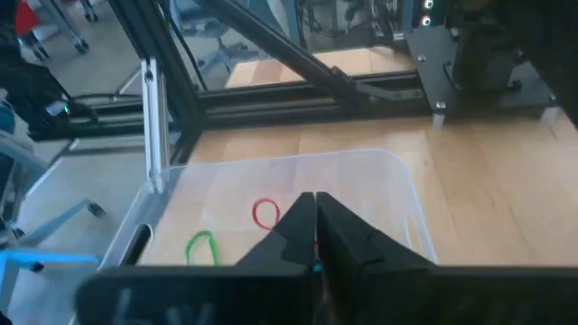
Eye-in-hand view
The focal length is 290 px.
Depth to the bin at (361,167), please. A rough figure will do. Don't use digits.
three hundred one millimetres
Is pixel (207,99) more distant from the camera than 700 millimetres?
no
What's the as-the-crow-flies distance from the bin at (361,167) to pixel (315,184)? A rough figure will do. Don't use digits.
fifty-one millimetres
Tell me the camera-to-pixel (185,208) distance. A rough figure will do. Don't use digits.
three hundred seven millimetres
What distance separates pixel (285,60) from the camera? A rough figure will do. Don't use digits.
three hundred seven millimetres
